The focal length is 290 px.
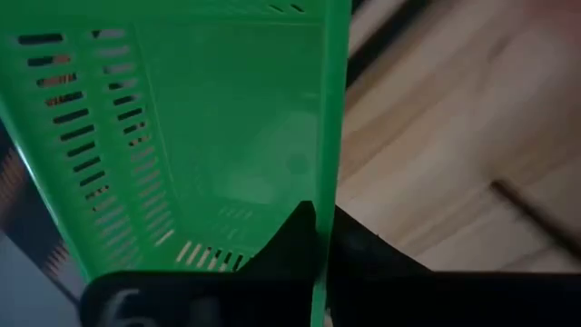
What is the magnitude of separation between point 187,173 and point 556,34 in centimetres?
30.2

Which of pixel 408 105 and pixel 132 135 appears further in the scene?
pixel 408 105

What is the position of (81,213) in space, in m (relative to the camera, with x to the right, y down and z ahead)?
(-0.112, 0.025, 0.154)

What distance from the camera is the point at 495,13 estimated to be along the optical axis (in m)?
0.236

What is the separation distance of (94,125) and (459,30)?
0.918 ft

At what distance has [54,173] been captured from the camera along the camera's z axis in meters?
0.142

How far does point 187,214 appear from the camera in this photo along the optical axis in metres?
0.219

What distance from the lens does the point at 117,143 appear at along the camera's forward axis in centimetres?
17.1

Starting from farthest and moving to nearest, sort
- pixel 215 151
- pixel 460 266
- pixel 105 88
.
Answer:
pixel 460 266, pixel 215 151, pixel 105 88

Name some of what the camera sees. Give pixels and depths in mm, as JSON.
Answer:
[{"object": "green basket", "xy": [182, 136], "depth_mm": 194}]

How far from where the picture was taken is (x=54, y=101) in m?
0.140

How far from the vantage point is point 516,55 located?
24.0cm

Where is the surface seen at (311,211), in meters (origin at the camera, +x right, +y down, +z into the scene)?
(0.006, 0.015, 0.095)

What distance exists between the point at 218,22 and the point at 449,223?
10.84 inches

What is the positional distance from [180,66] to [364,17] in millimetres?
171

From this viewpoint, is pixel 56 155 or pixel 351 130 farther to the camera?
pixel 351 130

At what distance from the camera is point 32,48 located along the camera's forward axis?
13.0cm

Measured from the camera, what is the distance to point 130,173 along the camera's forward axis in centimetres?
18.0
